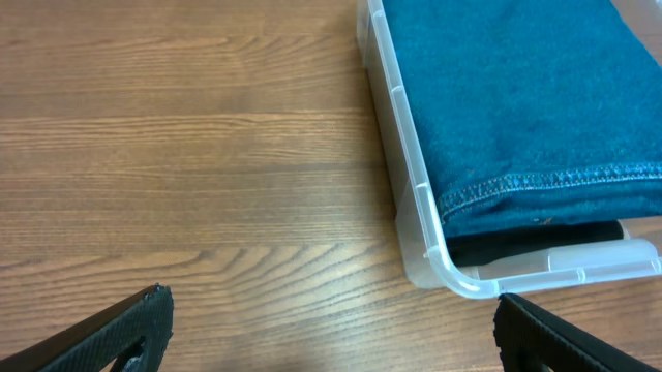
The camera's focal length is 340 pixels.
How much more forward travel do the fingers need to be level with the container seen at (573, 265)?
11.5 cm

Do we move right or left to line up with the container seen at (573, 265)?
Right

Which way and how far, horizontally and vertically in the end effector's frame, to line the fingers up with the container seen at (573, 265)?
17.0 cm right; 8.0 cm down

